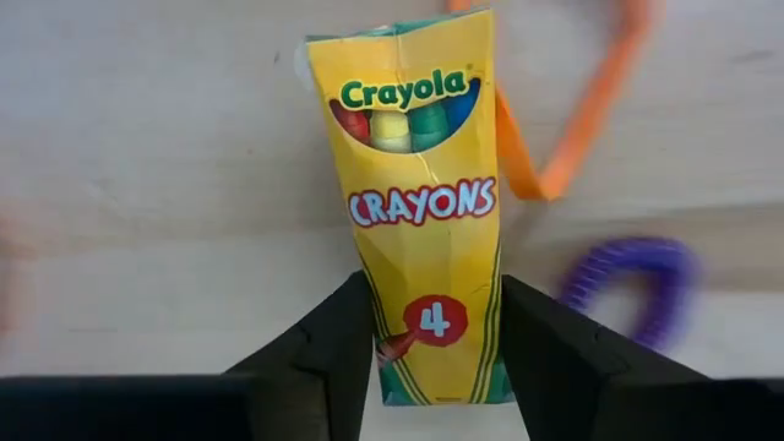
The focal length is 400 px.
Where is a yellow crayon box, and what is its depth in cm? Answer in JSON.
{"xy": [401, 74], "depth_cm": 7.0}
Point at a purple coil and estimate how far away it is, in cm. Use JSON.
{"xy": [657, 256], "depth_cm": 10.6}
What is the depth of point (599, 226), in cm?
10.7
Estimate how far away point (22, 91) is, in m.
0.094
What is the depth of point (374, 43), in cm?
6.9
